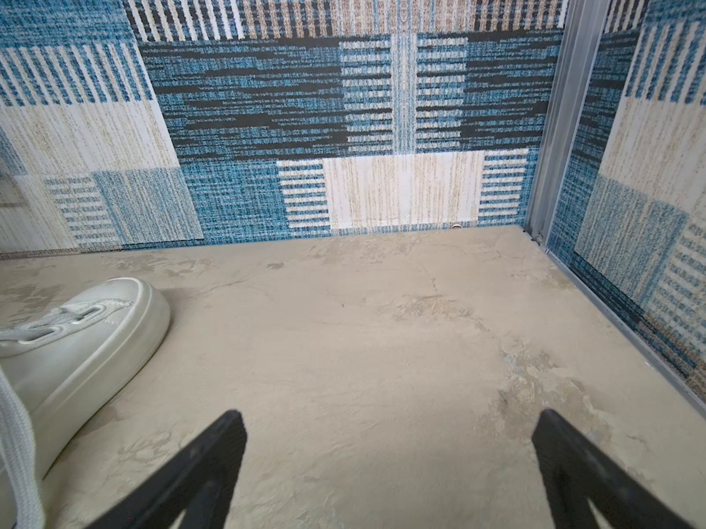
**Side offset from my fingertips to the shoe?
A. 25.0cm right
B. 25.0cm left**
B

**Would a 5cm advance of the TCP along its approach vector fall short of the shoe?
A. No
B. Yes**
B

